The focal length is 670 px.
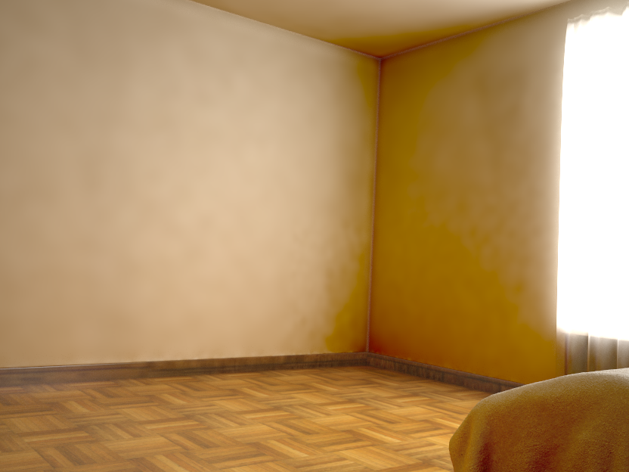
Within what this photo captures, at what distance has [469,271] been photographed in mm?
4614

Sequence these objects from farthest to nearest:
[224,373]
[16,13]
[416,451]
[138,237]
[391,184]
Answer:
[391,184] → [224,373] → [138,237] → [16,13] → [416,451]

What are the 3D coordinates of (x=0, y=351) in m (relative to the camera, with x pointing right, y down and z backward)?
(-1.73, 0.63, -3.66)

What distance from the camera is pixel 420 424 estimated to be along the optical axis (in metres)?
3.39

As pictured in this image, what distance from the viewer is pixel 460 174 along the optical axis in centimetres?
472

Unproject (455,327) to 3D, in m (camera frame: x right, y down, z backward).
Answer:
(0.97, 0.62, -4.68)

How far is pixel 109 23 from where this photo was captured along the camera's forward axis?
4.03 m

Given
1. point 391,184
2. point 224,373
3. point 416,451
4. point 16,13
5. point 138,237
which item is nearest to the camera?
point 416,451

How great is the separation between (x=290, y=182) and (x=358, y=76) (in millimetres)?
1113

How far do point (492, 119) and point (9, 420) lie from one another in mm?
3400

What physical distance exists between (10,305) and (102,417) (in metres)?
1.02

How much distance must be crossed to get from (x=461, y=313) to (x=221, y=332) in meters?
1.64

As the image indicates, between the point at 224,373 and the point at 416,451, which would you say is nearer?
the point at 416,451

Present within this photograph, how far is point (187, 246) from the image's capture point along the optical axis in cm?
437

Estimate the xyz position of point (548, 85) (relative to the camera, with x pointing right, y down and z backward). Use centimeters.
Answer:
(147, -95, -421)

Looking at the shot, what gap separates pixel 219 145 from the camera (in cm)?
452

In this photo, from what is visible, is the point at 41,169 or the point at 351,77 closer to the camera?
the point at 41,169

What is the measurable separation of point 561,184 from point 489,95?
2.93 feet

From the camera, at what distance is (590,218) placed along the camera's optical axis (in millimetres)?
3892

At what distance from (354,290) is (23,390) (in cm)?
255

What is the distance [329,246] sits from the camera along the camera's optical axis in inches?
201

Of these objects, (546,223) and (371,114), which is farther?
(371,114)

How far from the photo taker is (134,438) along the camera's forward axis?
2.80m
